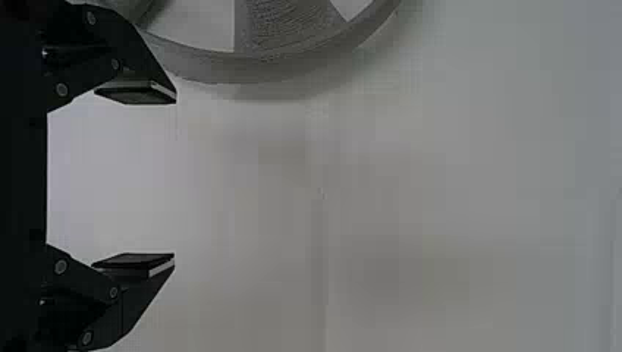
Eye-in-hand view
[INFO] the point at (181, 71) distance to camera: 21.4 cm
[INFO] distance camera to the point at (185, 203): 25.2 cm
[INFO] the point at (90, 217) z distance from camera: 24.3 cm
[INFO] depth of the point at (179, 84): 25.1 cm
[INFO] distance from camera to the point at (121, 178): 24.6 cm
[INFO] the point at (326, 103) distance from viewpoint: 26.5 cm
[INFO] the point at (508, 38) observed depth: 28.3 cm
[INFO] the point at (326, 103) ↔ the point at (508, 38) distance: 17.8 cm
